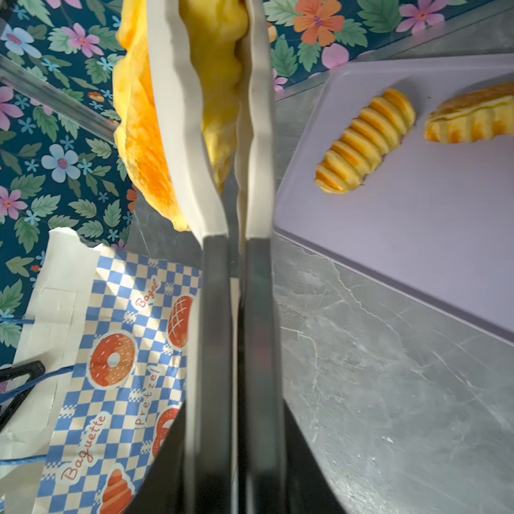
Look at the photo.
**Question:** If the robot picked up the croissant at x=372, y=138 and carried it over to the lilac tray at x=443, y=229, would it move up or down in the image?
**Answer:** down

**Question:** Does the croissant at x=372, y=138 have a width below 100 mm?
**Answer:** yes

